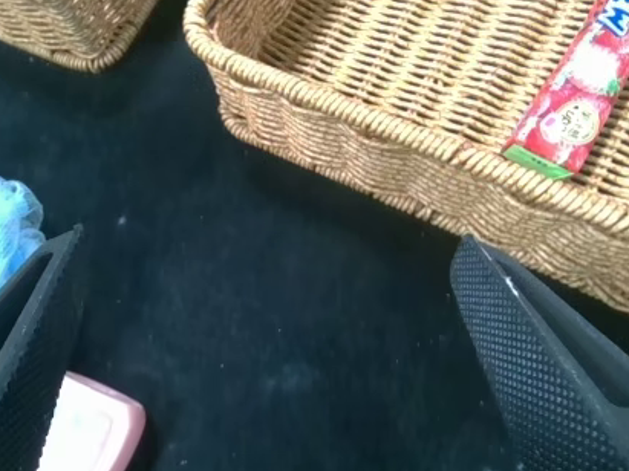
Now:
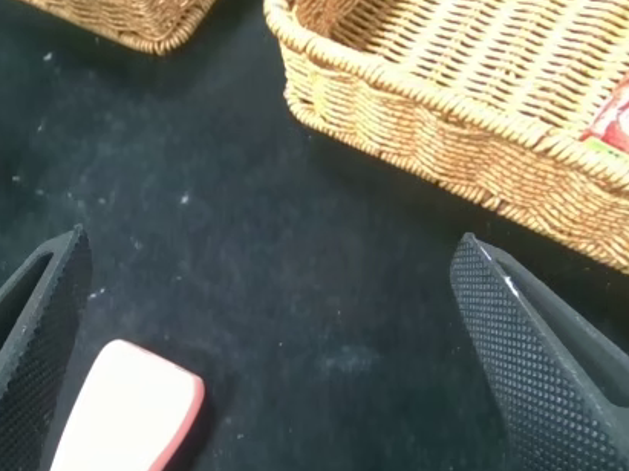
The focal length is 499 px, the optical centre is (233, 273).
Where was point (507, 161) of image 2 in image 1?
[430, 173]
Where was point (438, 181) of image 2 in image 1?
[371, 192]
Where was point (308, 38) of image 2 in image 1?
[226, 56]
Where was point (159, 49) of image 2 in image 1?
[94, 67]
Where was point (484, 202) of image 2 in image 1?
[417, 212]
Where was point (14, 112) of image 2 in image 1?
out of view
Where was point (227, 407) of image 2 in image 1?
[170, 433]
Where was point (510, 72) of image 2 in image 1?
[438, 81]
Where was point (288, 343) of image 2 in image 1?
[229, 364]
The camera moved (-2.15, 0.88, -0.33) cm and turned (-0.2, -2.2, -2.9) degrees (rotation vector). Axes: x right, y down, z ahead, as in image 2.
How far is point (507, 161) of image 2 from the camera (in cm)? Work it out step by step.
Match in image 1: (430, 173)
Lens distortion: small
Without the rotation = (430, 173) rotated by (0.2, 2.2, 2.9) degrees = (458, 180)
Disparity in x = 458 − 507 = -49 px
Pixels from centre = 458 − 233 = 225 px
Depth = (focal length × move right − pixels from centre × move ahead) / disparity = (499 × (-2.15) − 225 × (-0.33)) / (-49) = (-1072.85 − (-74.25)) / (-49) = -998.6 / (-49) = 20.4 cm
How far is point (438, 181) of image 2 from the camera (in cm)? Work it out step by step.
Match in image 1: (371, 192)
Lens distortion: small
Without the rotation = (371, 192) rotated by (0.2, 2.2, 2.9) degrees = (396, 197)
Disparity in x = 396 − 438 = -42 px
Pixels from centre = 396 − 233 = 163 px
Depth = (focal length × move right − pixels from centre × move ahead) / disparity = (499 × (-2.15) − 163 × (-0.33)) / (-42) = (-1072.85 − (-53.79)) / (-42) = -1019.06 / (-42) = 24.3 cm
